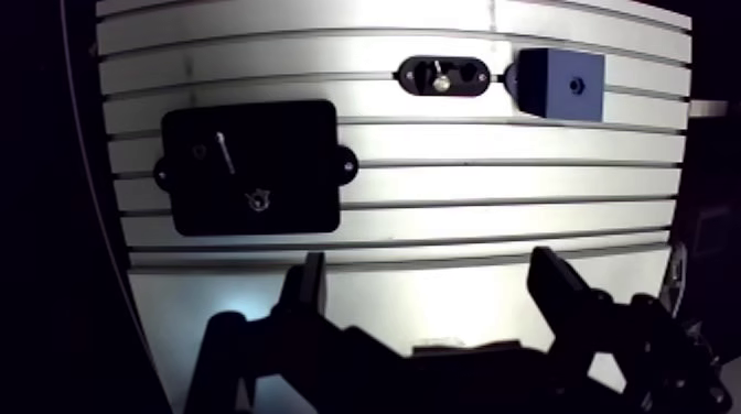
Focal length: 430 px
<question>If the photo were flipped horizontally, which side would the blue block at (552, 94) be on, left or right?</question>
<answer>Left.</answer>
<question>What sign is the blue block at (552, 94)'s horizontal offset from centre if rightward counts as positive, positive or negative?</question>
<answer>Positive.</answer>
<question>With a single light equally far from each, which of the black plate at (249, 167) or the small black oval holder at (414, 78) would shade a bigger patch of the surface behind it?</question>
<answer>The black plate.</answer>
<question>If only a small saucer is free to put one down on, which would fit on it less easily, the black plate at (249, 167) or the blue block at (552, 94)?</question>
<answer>The black plate.</answer>
